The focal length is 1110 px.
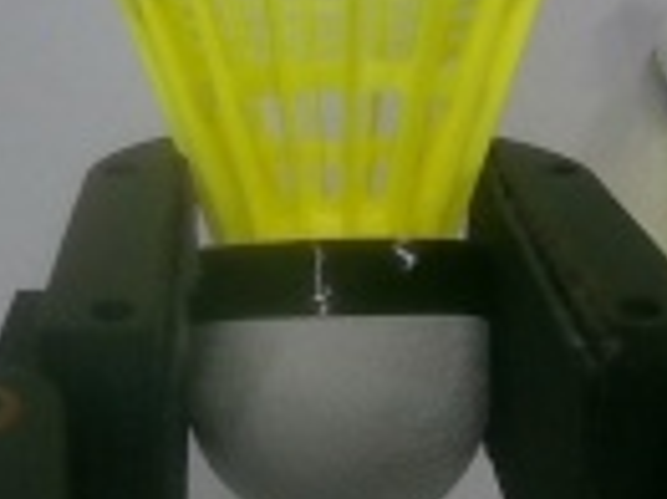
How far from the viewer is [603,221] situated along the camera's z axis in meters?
0.092

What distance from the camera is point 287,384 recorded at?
8.7 centimetres

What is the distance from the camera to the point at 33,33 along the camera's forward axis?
0.236 m

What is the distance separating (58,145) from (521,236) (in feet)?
0.525

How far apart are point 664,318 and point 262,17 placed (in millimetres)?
38

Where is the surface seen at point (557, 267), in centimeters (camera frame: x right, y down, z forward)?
(1.6, 0.1, 8.4)

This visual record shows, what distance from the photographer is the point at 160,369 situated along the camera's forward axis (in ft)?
0.248

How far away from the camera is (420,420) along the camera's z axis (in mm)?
89

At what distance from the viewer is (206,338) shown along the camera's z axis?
8.8 cm

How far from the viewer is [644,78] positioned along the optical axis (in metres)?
0.272

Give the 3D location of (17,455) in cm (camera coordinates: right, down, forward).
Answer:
(-1.9, 1.2, 6.6)

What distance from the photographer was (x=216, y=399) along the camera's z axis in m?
0.089

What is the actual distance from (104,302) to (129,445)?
0.034ft

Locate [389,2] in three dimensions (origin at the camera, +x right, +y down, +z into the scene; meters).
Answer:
(0.004, -0.020, 0.089)

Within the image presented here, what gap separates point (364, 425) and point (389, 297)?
1.0 cm

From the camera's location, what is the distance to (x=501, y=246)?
0.299 ft
